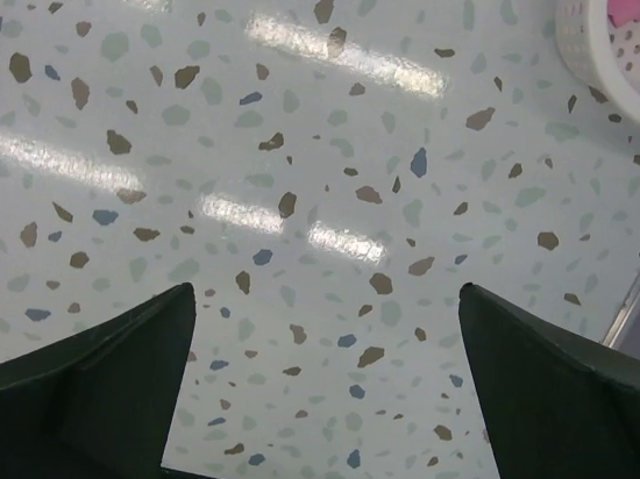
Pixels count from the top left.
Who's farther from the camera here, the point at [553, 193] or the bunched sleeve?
not in this picture

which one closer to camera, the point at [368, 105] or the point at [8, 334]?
point at [368, 105]

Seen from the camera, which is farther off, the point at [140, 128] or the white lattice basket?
point at [140, 128]

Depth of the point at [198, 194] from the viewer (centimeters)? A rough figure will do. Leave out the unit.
34

